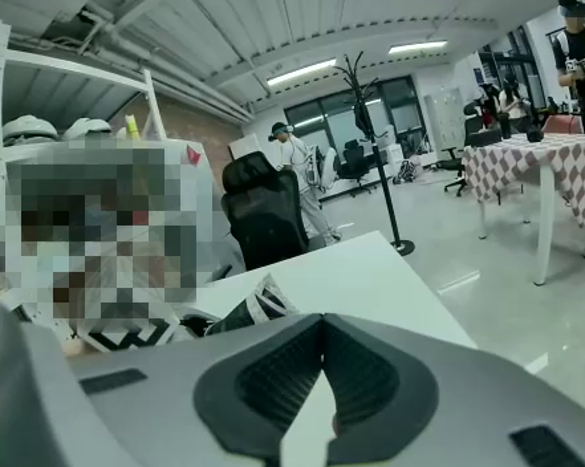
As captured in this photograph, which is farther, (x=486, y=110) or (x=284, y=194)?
(x=486, y=110)

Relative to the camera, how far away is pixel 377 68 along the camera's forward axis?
3464 millimetres

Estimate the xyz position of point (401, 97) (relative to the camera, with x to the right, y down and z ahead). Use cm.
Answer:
(242.1, -315.5, 358.5)

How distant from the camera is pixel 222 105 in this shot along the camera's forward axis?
3.125 metres

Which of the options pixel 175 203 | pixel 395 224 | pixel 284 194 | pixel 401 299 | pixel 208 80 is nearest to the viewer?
pixel 401 299

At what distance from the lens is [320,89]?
3815 millimetres

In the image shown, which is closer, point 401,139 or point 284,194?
point 284,194

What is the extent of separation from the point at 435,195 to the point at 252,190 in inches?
104.47

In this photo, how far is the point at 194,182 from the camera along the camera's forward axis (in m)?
1.487

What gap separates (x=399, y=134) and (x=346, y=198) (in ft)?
6.552

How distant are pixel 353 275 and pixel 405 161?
14.721 feet

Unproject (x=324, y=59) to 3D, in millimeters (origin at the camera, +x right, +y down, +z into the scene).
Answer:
(478, -3258, 2947)

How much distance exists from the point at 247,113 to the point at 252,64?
1.455 meters

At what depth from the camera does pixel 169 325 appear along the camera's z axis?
0.533 ft

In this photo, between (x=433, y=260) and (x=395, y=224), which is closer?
(x=433, y=260)

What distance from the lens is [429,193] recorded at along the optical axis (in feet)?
8.639

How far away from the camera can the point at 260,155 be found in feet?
3.655

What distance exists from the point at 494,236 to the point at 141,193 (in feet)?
8.999

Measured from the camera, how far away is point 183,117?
2.535m

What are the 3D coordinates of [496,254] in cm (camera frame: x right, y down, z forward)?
(147.9, 18.5, 102.1)

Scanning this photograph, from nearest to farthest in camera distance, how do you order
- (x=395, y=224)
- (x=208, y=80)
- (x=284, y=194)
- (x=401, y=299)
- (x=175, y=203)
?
(x=401, y=299) < (x=284, y=194) < (x=175, y=203) < (x=395, y=224) < (x=208, y=80)

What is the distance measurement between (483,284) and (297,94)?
15.492ft

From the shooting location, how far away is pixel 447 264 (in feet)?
4.032
